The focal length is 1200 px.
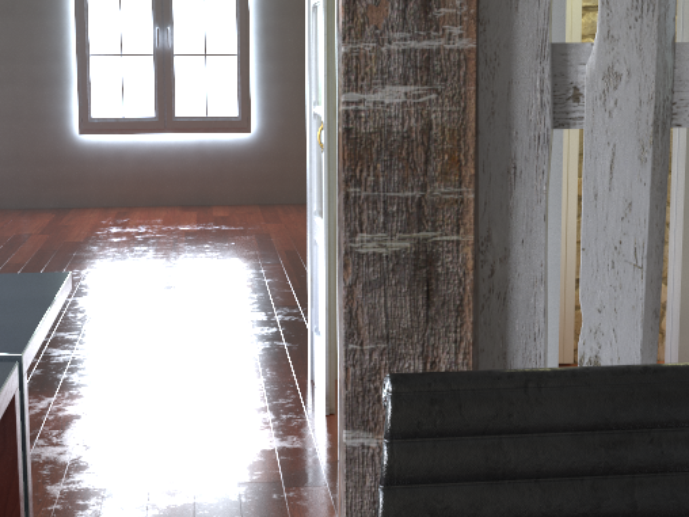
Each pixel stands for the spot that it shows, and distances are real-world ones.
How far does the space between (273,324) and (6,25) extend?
5.88 m

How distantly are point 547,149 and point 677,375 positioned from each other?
406mm

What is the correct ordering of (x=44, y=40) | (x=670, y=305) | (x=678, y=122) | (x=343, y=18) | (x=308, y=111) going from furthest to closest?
(x=44, y=40) > (x=308, y=111) > (x=670, y=305) > (x=678, y=122) > (x=343, y=18)

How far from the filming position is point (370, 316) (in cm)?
162

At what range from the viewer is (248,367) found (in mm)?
5414

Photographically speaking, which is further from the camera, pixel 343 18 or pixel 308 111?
pixel 308 111

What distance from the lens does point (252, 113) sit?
11.3 meters

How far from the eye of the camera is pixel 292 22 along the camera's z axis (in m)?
11.2

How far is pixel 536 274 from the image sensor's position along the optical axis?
168 cm

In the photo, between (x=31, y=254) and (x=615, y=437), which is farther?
(x=31, y=254)

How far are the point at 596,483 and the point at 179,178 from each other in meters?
10.1

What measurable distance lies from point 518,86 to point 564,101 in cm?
8

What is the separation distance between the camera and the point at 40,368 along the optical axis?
17.7ft

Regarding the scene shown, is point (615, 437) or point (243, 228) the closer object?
point (615, 437)

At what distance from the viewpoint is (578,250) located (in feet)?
17.5

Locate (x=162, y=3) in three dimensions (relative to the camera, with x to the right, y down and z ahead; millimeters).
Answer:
(-1661, -2323, 10890)

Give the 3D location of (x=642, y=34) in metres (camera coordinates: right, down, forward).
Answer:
(0.41, -0.31, 1.65)

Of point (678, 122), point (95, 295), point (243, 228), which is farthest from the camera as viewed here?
point (243, 228)

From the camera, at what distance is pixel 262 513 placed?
368 cm

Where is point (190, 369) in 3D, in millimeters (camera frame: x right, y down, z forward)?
(-688, 496, 5375)

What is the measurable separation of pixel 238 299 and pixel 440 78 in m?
5.42

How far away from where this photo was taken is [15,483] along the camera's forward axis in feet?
9.41

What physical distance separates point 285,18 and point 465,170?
32.2ft
